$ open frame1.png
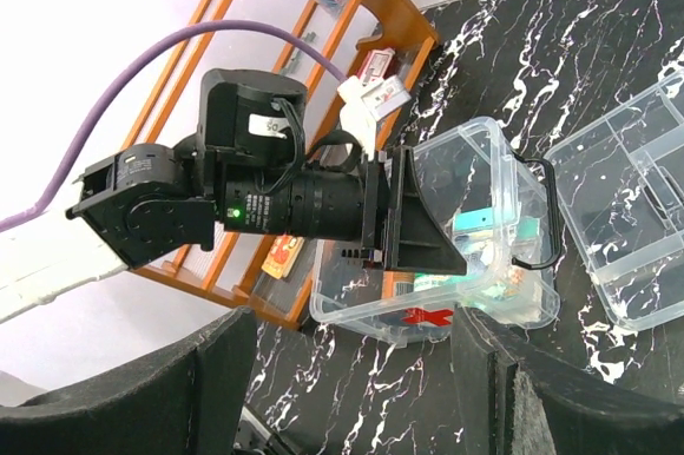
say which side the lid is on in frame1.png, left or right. right
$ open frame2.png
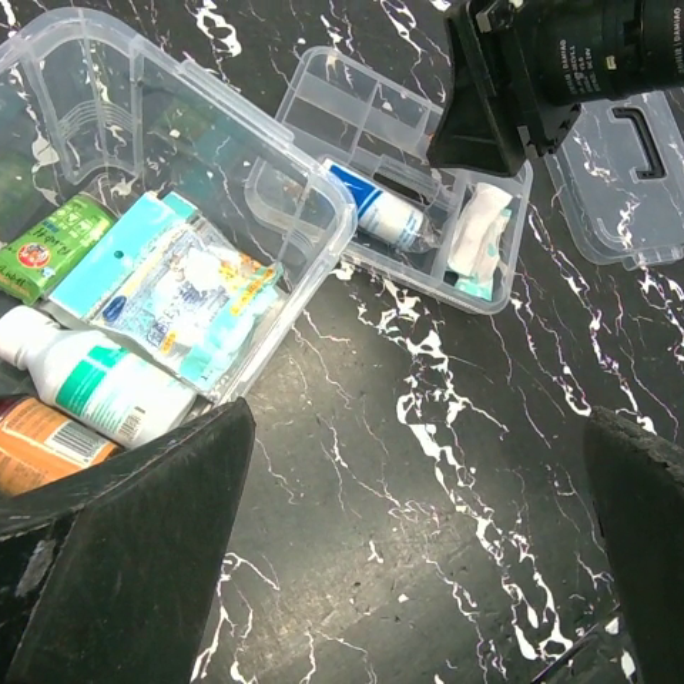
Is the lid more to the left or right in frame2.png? left
